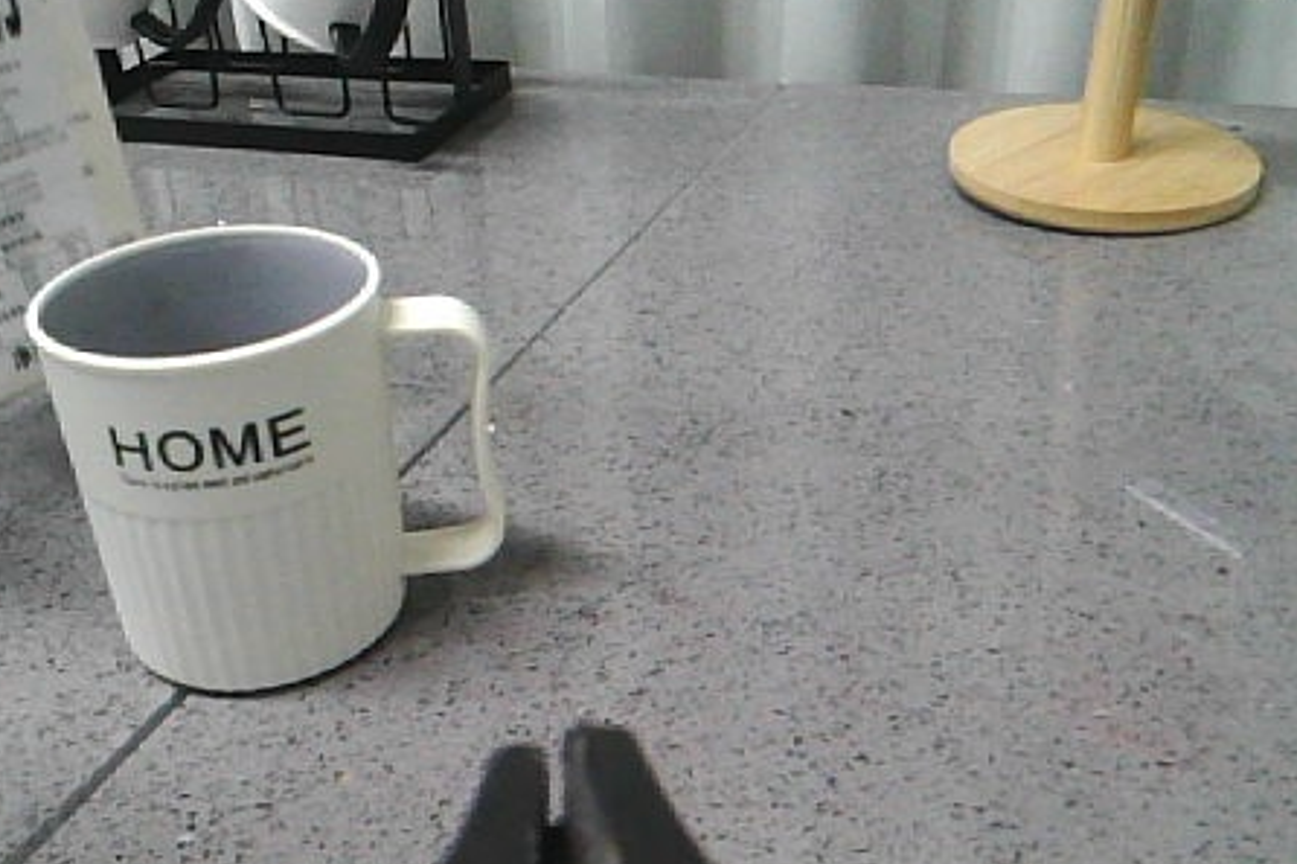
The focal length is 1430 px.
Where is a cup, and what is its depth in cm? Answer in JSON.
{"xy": [213, 359], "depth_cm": 31.3}
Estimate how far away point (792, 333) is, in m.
0.521
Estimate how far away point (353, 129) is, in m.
0.723
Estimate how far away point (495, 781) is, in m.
0.102
